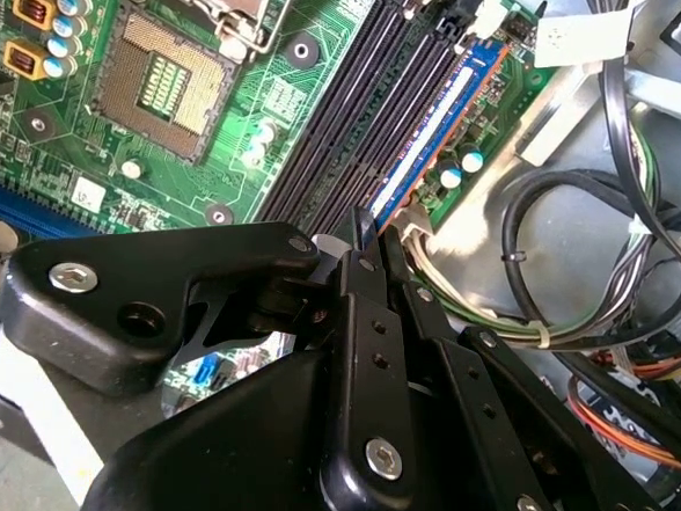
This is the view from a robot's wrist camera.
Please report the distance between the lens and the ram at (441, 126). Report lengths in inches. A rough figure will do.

I'd say 6 in.

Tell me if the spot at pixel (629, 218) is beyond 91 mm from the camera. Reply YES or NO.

YES

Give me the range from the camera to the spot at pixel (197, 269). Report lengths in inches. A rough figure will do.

About 3 in.

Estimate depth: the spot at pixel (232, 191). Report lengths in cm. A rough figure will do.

Depth: 19 cm.

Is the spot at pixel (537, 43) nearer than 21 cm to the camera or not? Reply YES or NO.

YES

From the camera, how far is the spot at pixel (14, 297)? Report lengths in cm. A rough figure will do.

Its depth is about 6 cm.

